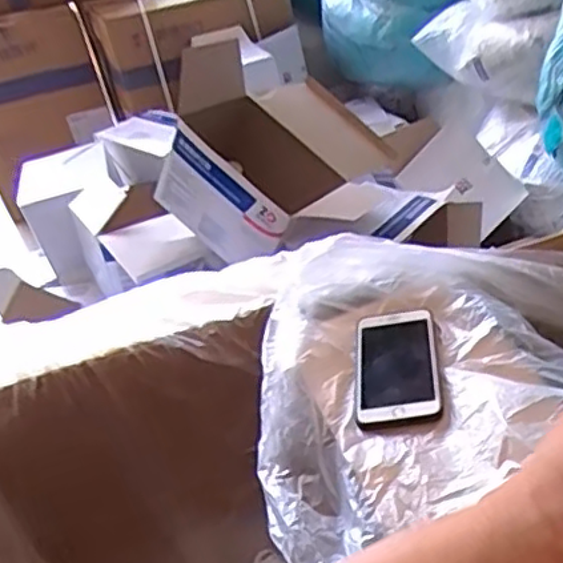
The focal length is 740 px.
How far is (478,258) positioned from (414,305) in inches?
3.81

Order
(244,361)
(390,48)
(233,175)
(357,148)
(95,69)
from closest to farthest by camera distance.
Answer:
(244,361) < (233,175) < (357,148) < (390,48) < (95,69)

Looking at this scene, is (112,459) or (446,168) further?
(446,168)

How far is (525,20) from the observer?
1.731 metres

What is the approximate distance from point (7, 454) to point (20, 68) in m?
1.935

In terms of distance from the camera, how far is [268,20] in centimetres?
243.5

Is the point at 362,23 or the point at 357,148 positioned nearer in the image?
the point at 357,148

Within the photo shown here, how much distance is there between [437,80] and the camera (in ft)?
7.443

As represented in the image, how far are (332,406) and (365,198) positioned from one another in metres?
0.827

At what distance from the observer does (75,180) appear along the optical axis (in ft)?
5.951

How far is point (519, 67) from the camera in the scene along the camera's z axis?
177.5cm

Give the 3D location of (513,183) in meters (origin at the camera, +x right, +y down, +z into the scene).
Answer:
(0.529, -0.226, 1.665)

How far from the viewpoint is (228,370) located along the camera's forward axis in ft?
2.772

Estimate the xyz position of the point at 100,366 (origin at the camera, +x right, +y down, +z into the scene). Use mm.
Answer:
(-198, 97, 854)

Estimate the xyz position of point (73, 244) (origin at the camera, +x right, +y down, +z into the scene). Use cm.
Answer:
(-46.5, -7.8, 180.5)

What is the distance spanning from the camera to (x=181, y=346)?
33.45 inches

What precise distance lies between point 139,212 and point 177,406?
2.766ft

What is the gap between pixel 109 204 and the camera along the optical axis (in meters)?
1.750

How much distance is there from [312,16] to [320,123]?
1.216 metres

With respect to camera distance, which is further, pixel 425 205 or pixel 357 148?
pixel 357 148

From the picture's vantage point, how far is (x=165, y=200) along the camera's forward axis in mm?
1476

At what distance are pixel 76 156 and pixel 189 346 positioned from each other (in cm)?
122.6

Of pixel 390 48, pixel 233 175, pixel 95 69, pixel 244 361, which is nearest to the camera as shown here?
pixel 244 361
